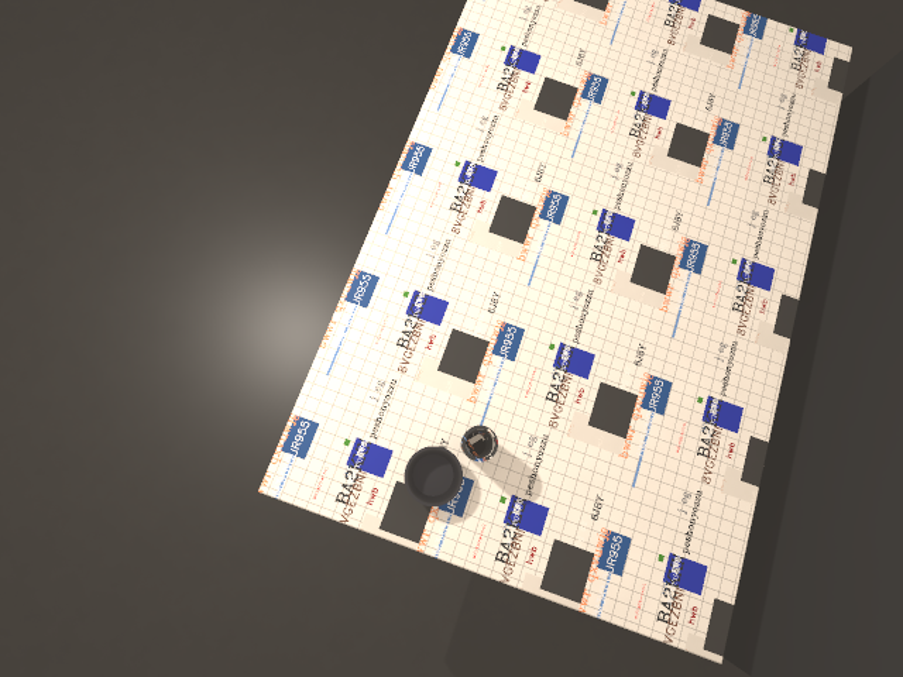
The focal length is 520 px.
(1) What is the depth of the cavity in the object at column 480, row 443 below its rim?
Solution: 7.6 cm
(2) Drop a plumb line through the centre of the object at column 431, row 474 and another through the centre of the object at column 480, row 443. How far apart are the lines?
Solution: 7.6 cm
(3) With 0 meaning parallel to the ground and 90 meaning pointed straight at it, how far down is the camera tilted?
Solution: 77°
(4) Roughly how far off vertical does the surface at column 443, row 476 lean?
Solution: 90°
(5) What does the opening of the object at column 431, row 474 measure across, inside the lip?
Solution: 7.6 cm
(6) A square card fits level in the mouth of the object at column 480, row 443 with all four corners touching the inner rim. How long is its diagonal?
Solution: 4.0 cm
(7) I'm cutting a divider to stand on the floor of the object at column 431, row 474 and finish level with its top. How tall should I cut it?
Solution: 3.1 cm
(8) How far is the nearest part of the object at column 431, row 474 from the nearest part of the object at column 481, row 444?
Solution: 1.2 cm
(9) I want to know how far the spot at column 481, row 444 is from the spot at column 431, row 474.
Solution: 8.7 cm
